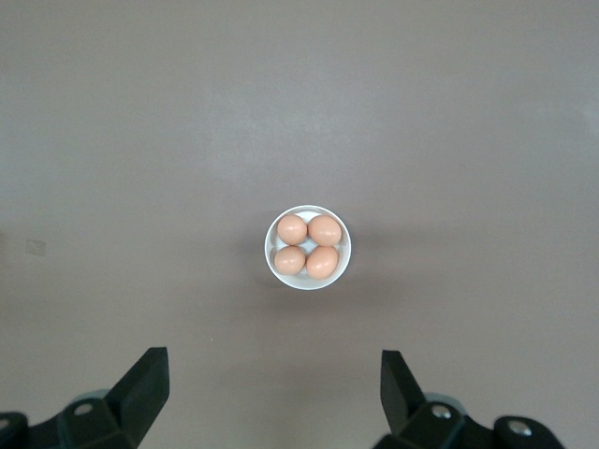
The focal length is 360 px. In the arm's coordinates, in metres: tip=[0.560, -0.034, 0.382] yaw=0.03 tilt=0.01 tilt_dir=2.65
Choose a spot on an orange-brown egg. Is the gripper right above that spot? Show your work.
Orange-brown egg: pixel (292, 229)
Spot straight below the gripper: (294, 242)
Gap right in the picture: about -0.003 m
Gap up in the picture: about 0.018 m
Picture right, in the arm's axes = (cos(yaw), sin(yaw)) = (cos(0.03), sin(0.03)) = (1.000, 0.030)
Picture up, in the arm's axes = (-sin(yaw), cos(yaw)) = (-0.030, 1.000)
Move = gap right * picture right + gap up * picture up = -0.003 * (1.000, 0.030) + 0.018 * (-0.030, 1.000) = (-0.004, 0.018) m
Target = tip + move = (0.560, -0.034) + (-0.004, 0.018) = (0.556, -0.016) m
Length of the move = sqrt((-0.004)^2 + 0.018^2) = 0.018 m
Lined up (within 0.02 m)? 0.018 < 0.02, so yes
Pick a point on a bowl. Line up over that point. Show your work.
Bowl: pixel (300, 281)
Spot straight below the gripper: (294, 242)
Gap right in the picture: about 0.007 m
Gap up in the picture: about -0.058 m
Picture right, in the arm's axes = (cos(yaw), sin(yaw)) = (cos(0.03), sin(0.03)) = (1.000, 0.030)
Picture up, in the arm's axes = (-sin(yaw), cos(yaw)) = (-0.030, 1.000)
Move = gap right * picture right + gap up * picture up = 0.007 * (1.000, 0.030) + (-0.058) * (-0.030, 1.000) = (0.009, -0.058) m
Target = tip + move = (0.560, -0.034) + (0.009, -0.058) = (0.569, -0.092) m
Length of the move = sqrt(0.009^2 + (-0.058)^2) = 0.059 m
Lined up already (within 0.02 m)? 0.059 >= 0.02, so no
